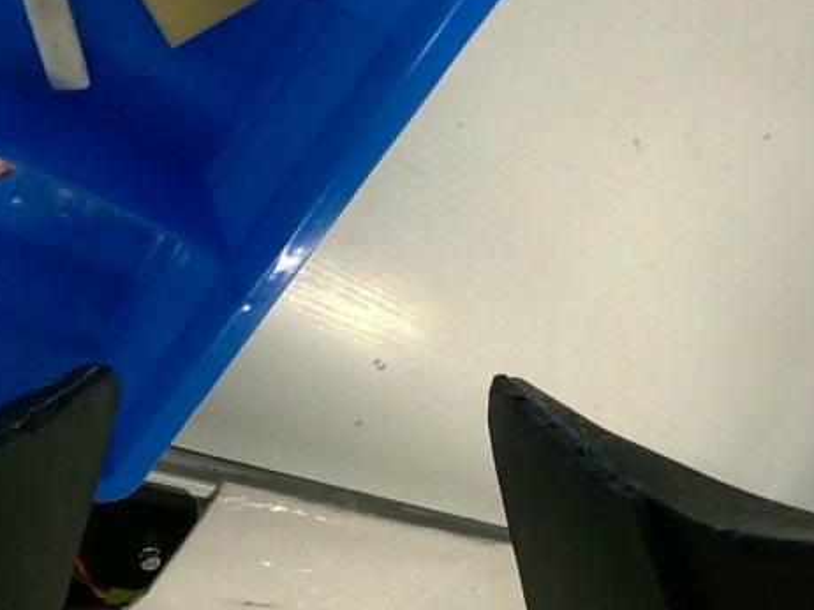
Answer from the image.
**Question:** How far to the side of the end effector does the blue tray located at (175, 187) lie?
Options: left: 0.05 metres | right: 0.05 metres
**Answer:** left: 0.05 metres

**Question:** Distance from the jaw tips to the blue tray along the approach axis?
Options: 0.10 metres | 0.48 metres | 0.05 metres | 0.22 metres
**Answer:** 0.10 metres

